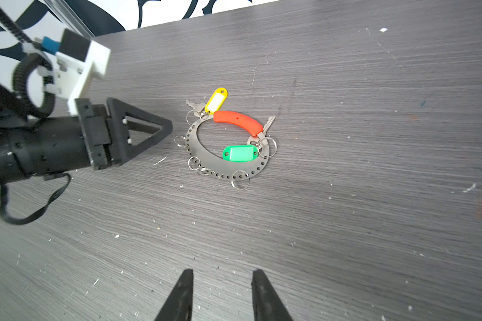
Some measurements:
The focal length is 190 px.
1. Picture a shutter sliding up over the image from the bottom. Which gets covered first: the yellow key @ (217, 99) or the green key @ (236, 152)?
the green key
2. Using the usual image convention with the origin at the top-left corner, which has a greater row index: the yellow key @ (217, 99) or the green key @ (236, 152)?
the green key
